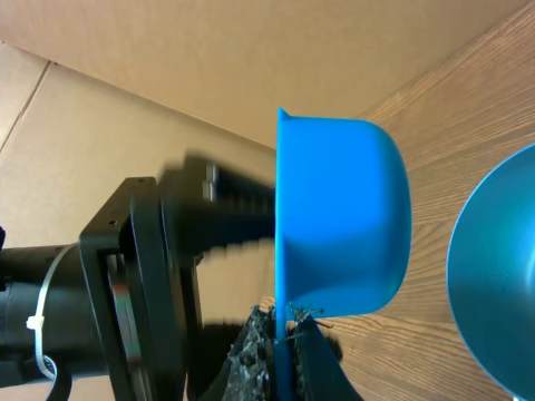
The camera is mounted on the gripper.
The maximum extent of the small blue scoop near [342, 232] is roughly 5.8 cm.
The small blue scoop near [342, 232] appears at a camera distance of 9.6 cm.
